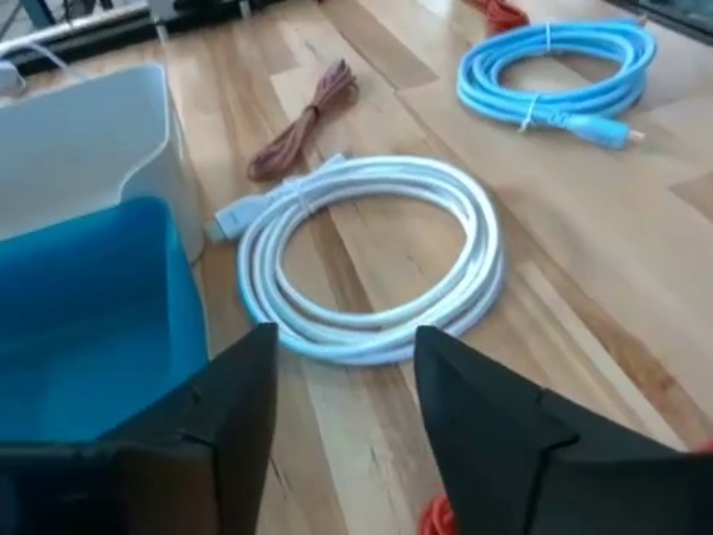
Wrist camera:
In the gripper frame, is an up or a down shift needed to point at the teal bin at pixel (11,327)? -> To aim directly at the teal bin at pixel (11,327), the end effector must shift, in its own frame, down.
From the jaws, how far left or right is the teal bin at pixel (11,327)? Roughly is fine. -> Probably 18 cm to the left.
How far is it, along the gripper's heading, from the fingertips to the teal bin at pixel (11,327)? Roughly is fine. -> About 15 cm along the axis.
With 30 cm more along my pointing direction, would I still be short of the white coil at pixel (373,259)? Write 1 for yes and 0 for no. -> 0
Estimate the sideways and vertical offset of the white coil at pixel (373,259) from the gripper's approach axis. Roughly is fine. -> It's 3 cm to the right and 3 cm down in the gripper's frame.
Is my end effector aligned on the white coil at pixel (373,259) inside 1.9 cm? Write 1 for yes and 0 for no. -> 0
